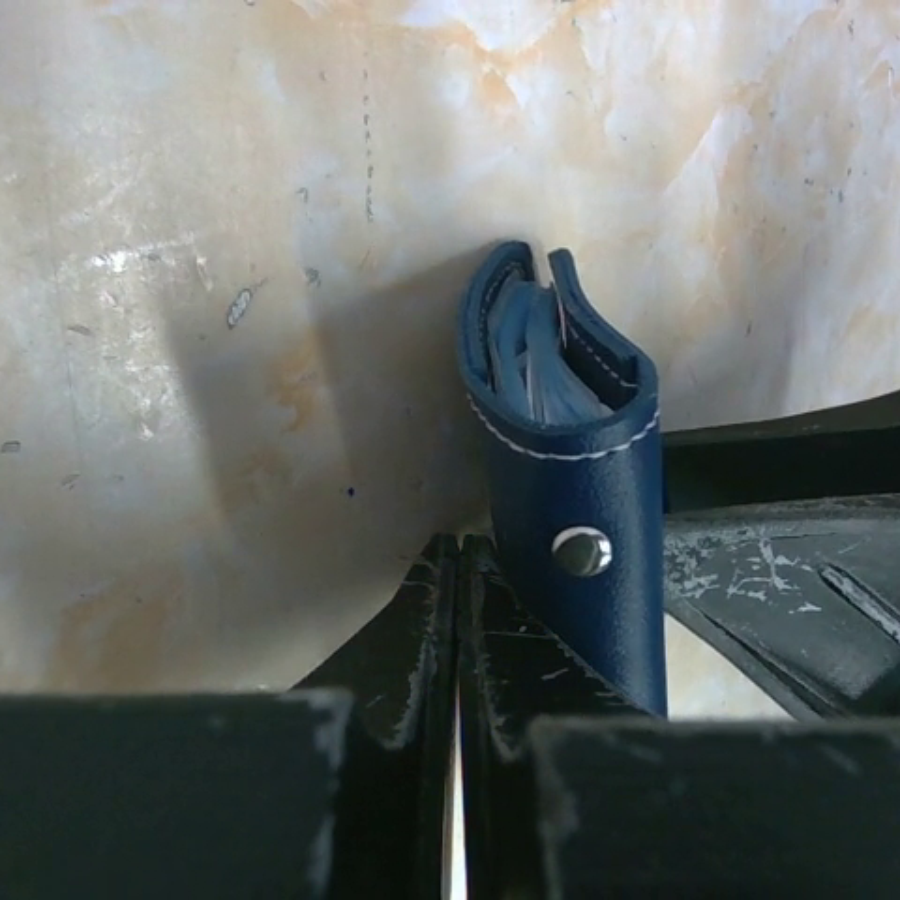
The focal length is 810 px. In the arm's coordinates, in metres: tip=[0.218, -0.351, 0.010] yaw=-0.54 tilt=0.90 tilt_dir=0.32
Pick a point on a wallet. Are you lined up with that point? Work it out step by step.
Wallet: at (561, 379)
Going straight down, the gripper lands at: (455, 554)
Gap right in the picture ≈ 0.006 m
Gap up in the picture ≈ 0.034 m
Picture right, in the arm's axes = (cos(yaw), sin(yaw)) = (cos(-0.54), sin(-0.54)) = (0.858, -0.514)
Picture up, in the arm's axes = (-sin(yaw), cos(yaw)) = (0.514, 0.858)
Move = gap right * picture right + gap up * picture up = 0.006 * (0.858, -0.514) + 0.034 * (0.514, 0.858) = (0.023, 0.026) m
Target = tip + move = (0.218, -0.351) + (0.023, 0.026) = (0.241, -0.325) m
Distance to move = sqrt(0.023^2 + 0.026^2) = 0.035 m
Lined up (within 0.02 m)? 0.035 >= 0.02, so no
